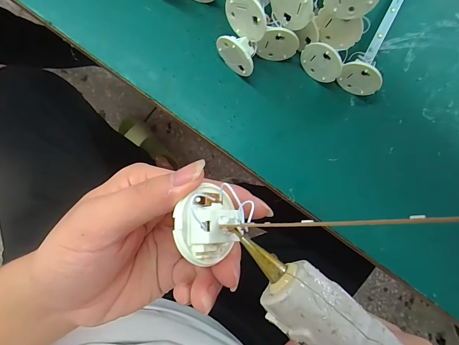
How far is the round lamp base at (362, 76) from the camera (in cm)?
25.8
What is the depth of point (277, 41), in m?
0.245
